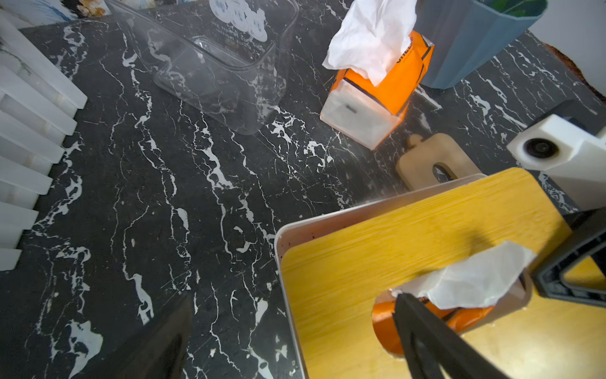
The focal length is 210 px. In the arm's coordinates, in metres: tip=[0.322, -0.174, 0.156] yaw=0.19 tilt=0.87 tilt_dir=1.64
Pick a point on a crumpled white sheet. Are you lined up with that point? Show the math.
Crumpled white sheet: at (472, 278)
Where the gripper would land if lowered straight down: (286, 296)
Error right in the image ≈ 0.123 m
Error up in the image ≈ 0.010 m
Image right, in the arm's axes = (cos(yaw), sin(yaw)) = (cos(0.19), sin(0.19)) = (0.982, 0.189)
Image up, in the arm's axes = (-sin(yaw), cos(yaw)) = (-0.189, 0.982)
Move = error right * image right + error up * image up = 0.123 * (0.982, 0.189) + 0.010 * (-0.189, 0.982) = (0.119, 0.033) m
Target = tip + move = (0.322, -0.174) + (0.119, 0.033) = (0.441, -0.141) m
Distance to move = sqrt(0.119^2 + 0.033^2) = 0.123 m
Lined up (within 0.02 m)? 0.123 >= 0.02, so no
